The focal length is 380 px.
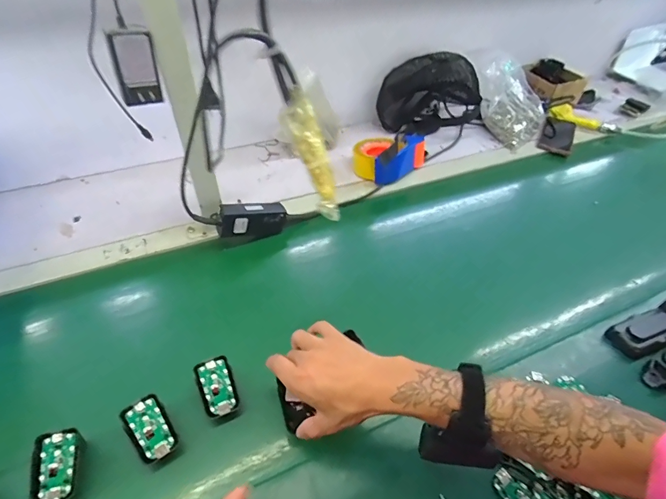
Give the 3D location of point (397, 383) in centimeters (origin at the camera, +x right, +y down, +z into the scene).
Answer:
(6.1, 12.8, 36.2)

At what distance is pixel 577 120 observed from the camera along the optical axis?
1.033m

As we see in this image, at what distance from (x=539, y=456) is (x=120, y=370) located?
22.84 inches

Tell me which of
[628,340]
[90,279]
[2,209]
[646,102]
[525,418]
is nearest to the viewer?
[525,418]

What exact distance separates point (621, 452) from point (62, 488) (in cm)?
52.3

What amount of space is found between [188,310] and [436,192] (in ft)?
2.419

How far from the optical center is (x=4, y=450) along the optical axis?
1.587 feet

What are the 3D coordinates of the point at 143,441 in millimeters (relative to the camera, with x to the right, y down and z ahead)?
(-213, 216, 426)

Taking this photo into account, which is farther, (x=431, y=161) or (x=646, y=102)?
(x=646, y=102)

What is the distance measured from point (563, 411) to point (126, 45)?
23.00 inches

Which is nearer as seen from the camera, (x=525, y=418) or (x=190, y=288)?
(x=525, y=418)

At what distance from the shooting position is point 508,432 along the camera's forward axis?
32.8 cm

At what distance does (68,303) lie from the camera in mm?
584

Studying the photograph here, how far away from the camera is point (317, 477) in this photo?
0.437 metres

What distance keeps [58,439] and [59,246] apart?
1.190 feet

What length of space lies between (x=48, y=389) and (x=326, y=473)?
0.412 meters

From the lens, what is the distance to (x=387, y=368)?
372mm

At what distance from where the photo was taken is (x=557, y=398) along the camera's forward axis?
1.076 feet

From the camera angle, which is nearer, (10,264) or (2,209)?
(10,264)

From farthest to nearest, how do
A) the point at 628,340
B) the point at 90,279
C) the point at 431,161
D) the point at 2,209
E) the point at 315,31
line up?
the point at 431,161, the point at 315,31, the point at 2,209, the point at 90,279, the point at 628,340

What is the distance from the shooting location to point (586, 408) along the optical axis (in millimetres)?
320

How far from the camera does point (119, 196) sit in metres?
0.756

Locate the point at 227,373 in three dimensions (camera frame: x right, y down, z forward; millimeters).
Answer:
(-133, 157, 478)
